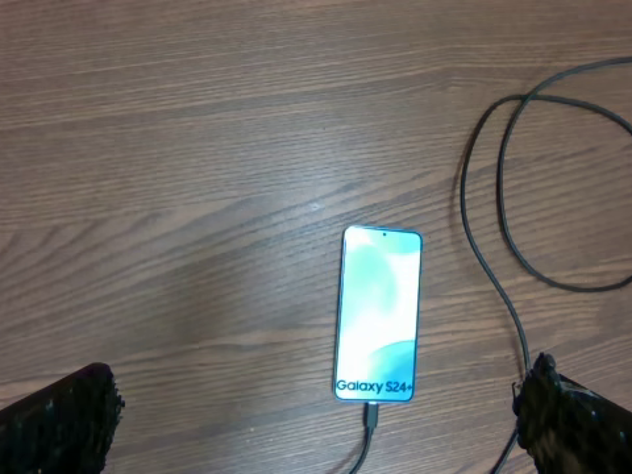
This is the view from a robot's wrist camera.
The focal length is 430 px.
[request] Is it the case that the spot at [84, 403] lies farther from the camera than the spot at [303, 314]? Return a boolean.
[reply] false
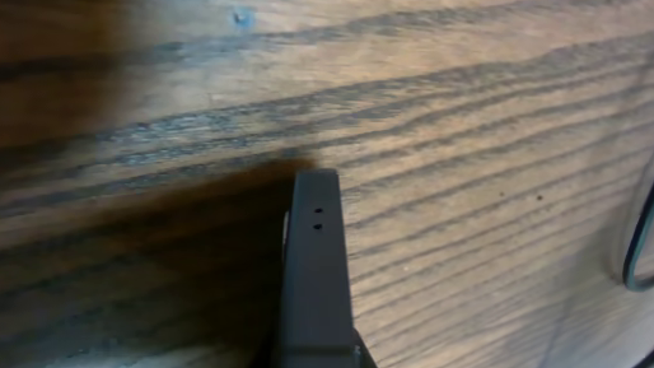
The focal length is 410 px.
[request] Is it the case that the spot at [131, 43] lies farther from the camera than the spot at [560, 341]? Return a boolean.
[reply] false
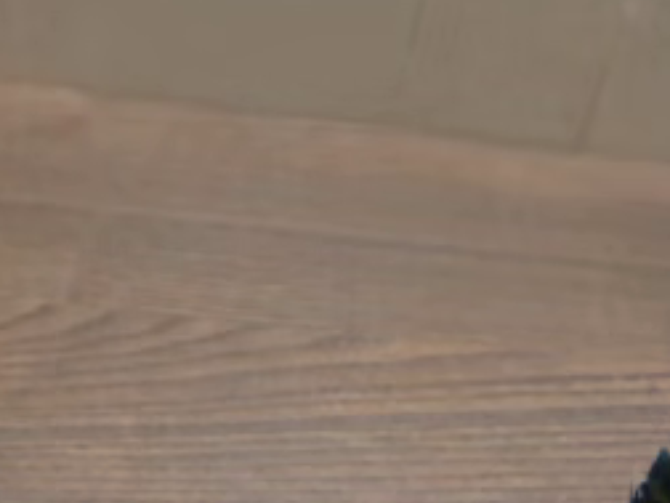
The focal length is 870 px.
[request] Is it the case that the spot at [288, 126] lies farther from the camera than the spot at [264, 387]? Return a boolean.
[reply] true
